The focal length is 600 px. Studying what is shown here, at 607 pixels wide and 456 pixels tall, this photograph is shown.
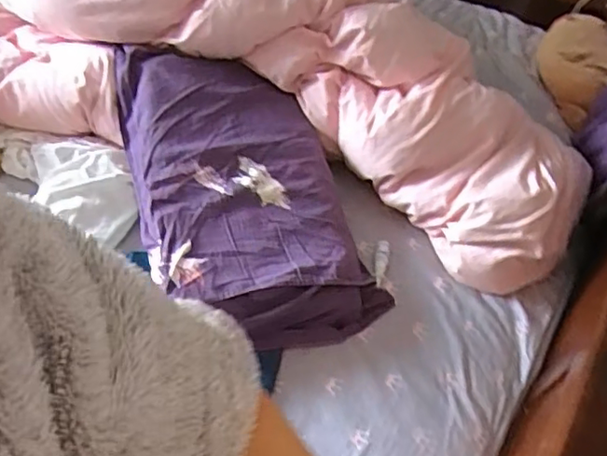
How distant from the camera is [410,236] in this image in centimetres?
121.6

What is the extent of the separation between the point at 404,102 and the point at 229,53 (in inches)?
13.89

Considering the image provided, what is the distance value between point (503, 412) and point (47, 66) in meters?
1.061

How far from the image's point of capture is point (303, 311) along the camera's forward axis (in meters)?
1.030

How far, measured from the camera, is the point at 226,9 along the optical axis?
114.9 cm

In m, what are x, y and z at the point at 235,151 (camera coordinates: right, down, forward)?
(-0.132, -0.146, 1.151)

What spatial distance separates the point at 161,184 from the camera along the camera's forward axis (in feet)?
3.530

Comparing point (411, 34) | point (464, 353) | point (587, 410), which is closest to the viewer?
point (587, 410)

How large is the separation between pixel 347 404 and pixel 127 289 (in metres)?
0.816

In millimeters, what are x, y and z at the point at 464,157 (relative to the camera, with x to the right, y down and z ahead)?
(300, -133, 1157)

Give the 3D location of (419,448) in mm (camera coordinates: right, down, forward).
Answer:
(182, 350, 966)

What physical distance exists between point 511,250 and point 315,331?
0.383 metres

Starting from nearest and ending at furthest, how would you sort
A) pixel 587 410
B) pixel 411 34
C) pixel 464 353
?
pixel 587 410 → pixel 464 353 → pixel 411 34

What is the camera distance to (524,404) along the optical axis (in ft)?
3.449

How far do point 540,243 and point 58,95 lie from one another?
94.2 cm

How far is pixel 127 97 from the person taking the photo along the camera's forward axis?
1.148 meters

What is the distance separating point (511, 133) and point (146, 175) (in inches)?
28.01

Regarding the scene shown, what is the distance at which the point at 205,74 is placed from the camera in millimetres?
1185

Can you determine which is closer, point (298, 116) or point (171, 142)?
point (171, 142)

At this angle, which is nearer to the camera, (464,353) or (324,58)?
(464,353)

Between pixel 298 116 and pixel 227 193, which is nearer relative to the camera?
pixel 227 193

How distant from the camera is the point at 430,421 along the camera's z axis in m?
0.995

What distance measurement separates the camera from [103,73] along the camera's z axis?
1.166 m
